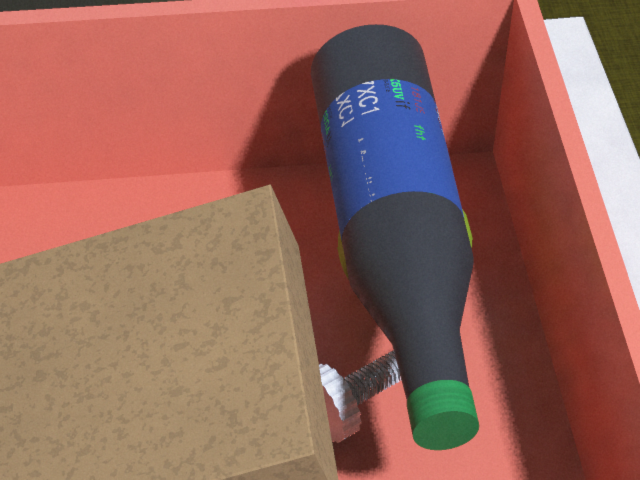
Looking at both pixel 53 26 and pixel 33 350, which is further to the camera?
pixel 53 26

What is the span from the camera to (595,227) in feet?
2.902

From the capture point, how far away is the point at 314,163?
3.522 feet

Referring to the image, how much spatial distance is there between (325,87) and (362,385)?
15.1cm

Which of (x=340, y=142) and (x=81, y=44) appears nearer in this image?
(x=340, y=142)

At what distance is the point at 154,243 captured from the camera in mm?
858

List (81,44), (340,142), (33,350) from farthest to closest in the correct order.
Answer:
(81,44) → (340,142) → (33,350)

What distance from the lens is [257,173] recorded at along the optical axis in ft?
3.502

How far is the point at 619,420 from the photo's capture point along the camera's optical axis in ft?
2.816

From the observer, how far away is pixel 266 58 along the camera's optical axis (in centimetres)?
101.1

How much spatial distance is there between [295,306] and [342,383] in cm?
10.0

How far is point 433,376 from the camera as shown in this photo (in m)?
0.834

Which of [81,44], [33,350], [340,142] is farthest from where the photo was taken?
[81,44]

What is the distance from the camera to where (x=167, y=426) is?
2.595 feet

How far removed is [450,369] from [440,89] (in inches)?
9.90

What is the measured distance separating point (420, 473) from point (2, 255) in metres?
0.262

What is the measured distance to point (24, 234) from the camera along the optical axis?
102.9 centimetres

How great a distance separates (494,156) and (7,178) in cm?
27.7

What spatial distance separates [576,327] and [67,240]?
0.940ft

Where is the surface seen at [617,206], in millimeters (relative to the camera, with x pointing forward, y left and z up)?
(1063, -168, 19)

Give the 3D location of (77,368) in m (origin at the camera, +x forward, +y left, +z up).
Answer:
(0.824, 0.106, -0.056)

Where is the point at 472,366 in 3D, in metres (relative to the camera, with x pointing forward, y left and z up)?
(0.976, -0.079, -0.066)
